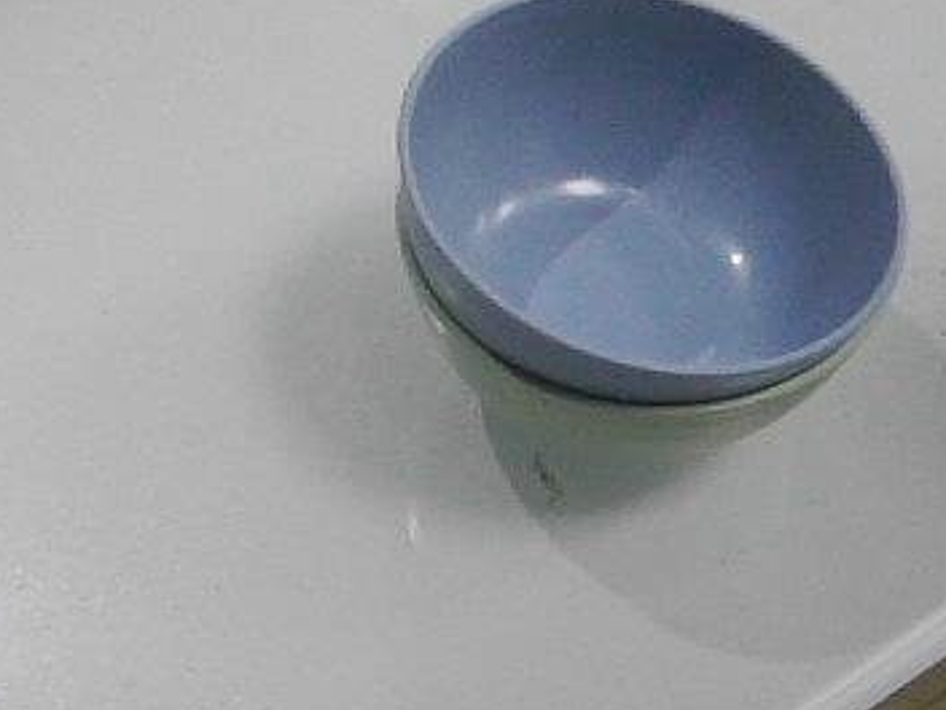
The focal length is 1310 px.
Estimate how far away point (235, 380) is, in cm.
39.6
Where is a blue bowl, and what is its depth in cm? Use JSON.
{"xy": [654, 211], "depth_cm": 40.3}
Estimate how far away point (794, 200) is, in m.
0.38
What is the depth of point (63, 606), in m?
0.36
